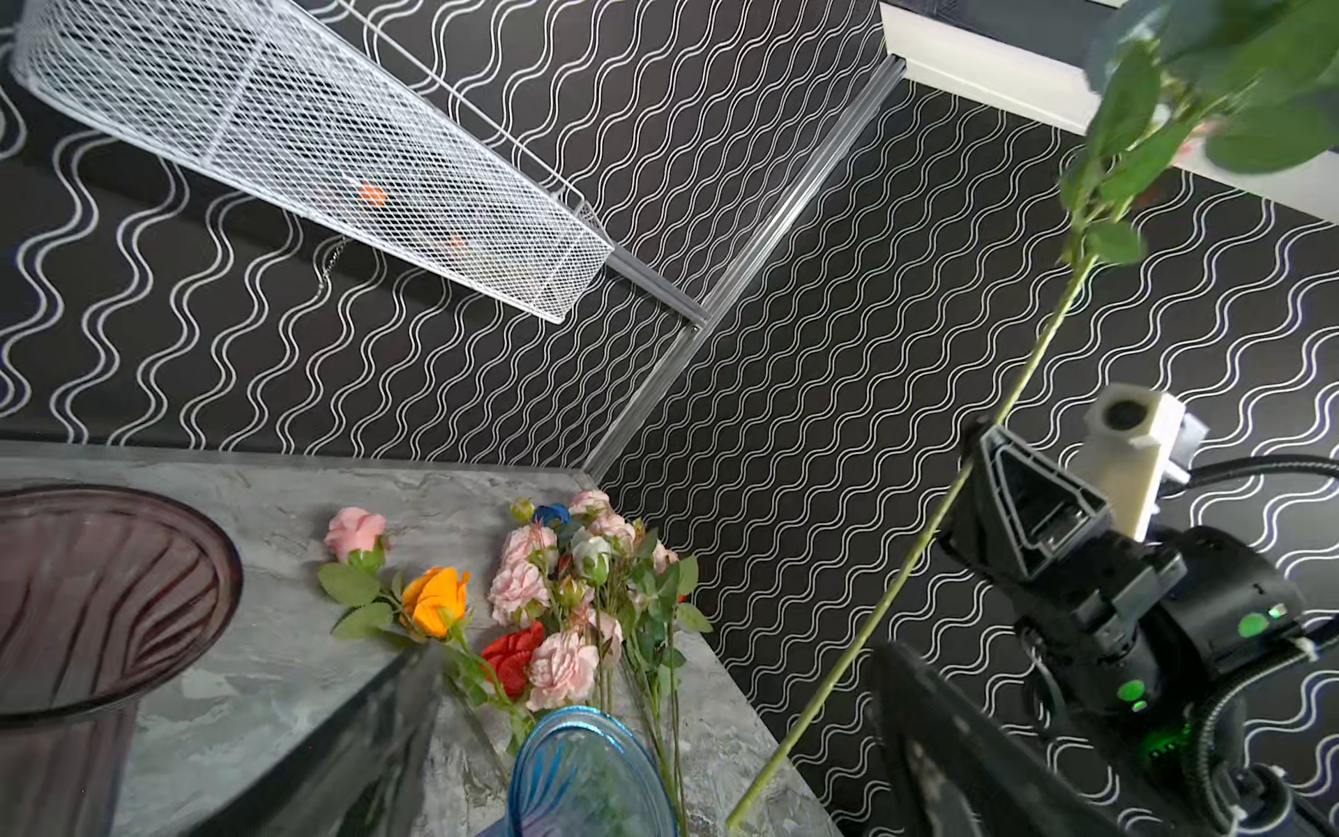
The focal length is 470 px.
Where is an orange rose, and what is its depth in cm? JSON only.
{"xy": [434, 594], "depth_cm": 47.8}
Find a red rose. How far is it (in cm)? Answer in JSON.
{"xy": [509, 652], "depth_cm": 49.9}
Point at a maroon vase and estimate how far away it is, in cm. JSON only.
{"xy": [118, 568], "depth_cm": 20.3}
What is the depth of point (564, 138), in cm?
54.9
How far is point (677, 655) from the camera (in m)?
0.682
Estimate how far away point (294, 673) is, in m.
0.386
